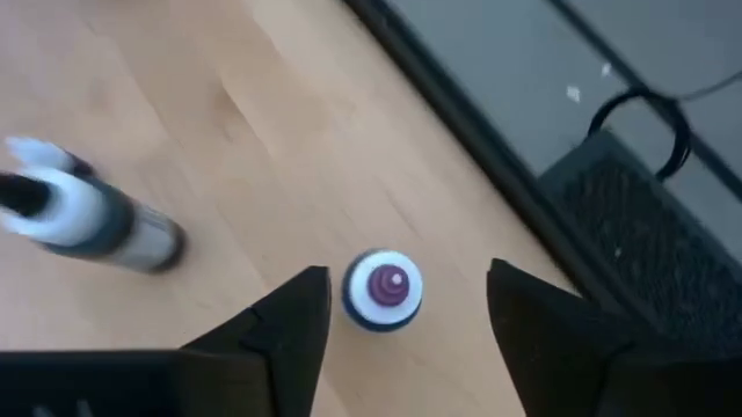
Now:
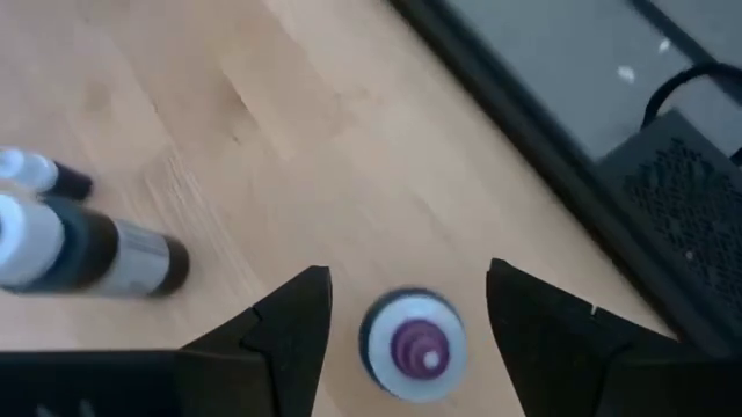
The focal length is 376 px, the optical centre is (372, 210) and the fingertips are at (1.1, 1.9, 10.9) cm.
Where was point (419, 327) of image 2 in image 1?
[387, 269]
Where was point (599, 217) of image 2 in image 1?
[540, 215]
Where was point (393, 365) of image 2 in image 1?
[370, 296]
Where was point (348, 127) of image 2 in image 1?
[329, 132]
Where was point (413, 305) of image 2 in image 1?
[382, 257]
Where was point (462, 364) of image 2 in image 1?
[419, 288]
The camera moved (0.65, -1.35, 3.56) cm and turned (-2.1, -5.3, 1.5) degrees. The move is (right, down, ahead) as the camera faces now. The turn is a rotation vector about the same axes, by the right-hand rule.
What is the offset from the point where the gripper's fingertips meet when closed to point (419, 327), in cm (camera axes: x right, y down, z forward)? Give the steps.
In image 1: (387, 269)
Lens distortion: small
With the camera's turn undone = (387, 269) rotated by (2.1, 5.3, -1.5) degrees = (423, 254)
Parallax in y = 254 - 327 = -73 px
Pixels from centre = 254 - 210 = 44 px
Depth = (focal length * move down - pixels from centre * move ahead) / parallax = (376 * (-1.35) - 44 * 3.56) / (-73) = (-507.6 - 156.64) / (-73) = -664.24 / (-73) = 9.1 cm
Right of the camera = (x - centre x) * depth / focal length = (419 - 372) * 9.1 / 376 = 1.1 cm
Down from the camera = (y - centre y) * depth / focal length = (327 - 210) * 9.1 / 376 = 2.8 cm
Offset = (right, down, depth) - fingertips = (1.1, 2.8, 9.1) - (1.1, 1.9, 10.9) = (0.0, 0.9, -1.8) cm
Between the fingers? yes
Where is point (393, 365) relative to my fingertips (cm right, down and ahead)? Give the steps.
In image 1: (370, 296)
Lens distortion: small
With the camera's turn undone = (370, 296) rotated by (2.1, 5.3, -1.5) degrees = (407, 281)
Parallax in y = 281 - 365 = -84 px
Pixels from centre = 281 - 210 = 71 px
Depth = (focal length * move down - pixels from centre * move ahead) / parallax = (376 * (-1.35) - 71 * 3.56) / (-84) = (-507.6 - 252.76) / (-84) = -760.36 / (-84) = 9.1 cm
Right of the camera = (x - centre x) * depth / focal length = (393 - 372) * 9.1 / 376 = 0.5 cm
Down from the camera = (y - centre y) * depth / focal length = (365 - 210) * 9.1 / 376 = 3.8 cm
Offset = (right, down, depth) - fingertips = (0.5, 3.8, 9.1) - (1.1, 1.9, 10.9) = (-0.6, 1.9, -1.8) cm
Between the fingers? maybe
